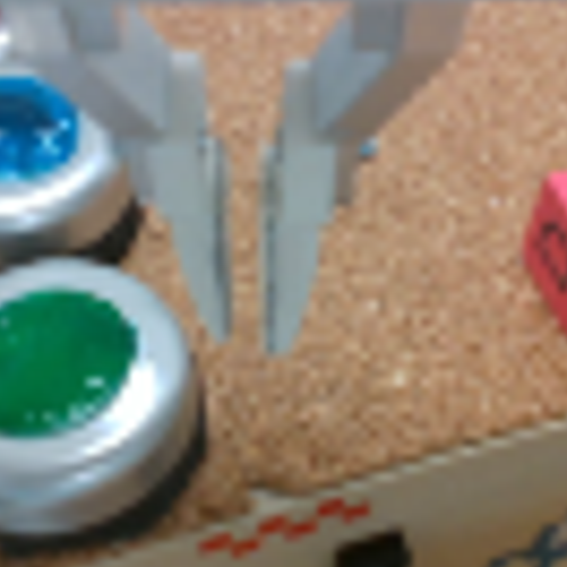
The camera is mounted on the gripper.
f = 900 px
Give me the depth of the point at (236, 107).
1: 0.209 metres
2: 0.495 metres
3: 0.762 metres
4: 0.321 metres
4
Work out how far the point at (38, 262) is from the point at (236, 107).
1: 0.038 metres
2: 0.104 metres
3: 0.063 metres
2
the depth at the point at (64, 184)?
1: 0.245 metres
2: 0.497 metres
1
